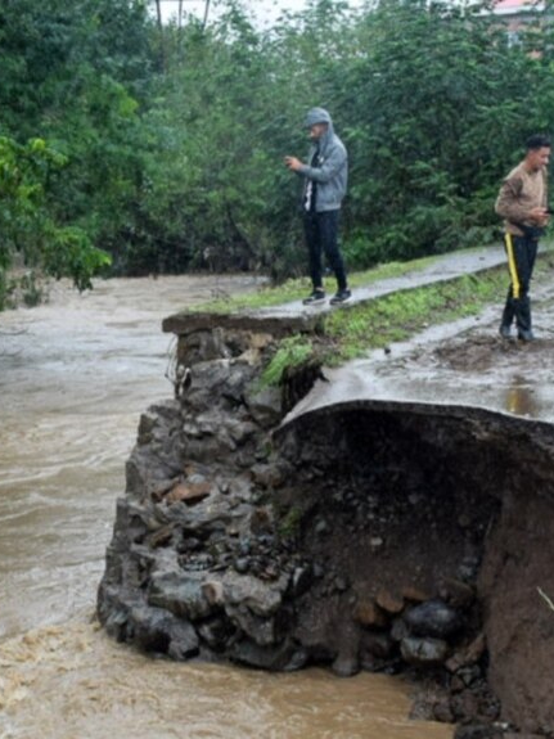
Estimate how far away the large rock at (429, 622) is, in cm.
771.9
